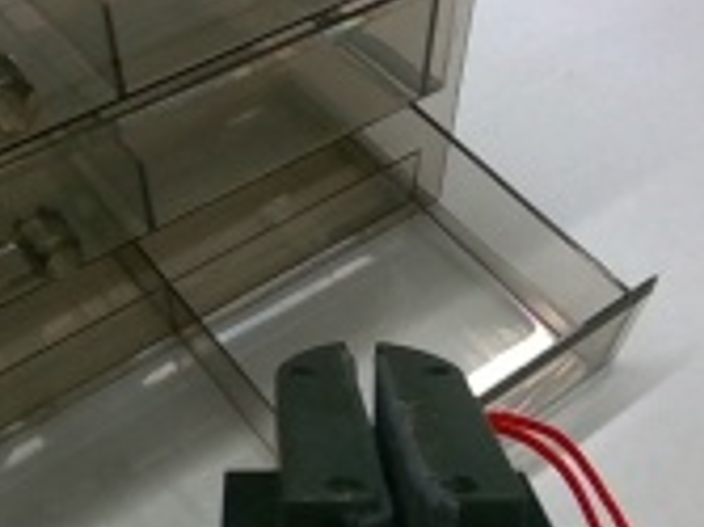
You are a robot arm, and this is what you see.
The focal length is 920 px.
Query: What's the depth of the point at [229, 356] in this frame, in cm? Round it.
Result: 20
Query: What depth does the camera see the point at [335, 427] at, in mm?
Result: 88
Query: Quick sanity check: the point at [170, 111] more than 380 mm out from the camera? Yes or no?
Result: no
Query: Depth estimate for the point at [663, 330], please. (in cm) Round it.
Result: 23
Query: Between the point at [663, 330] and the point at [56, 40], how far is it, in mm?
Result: 154
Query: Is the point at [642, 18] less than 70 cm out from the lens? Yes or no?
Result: yes
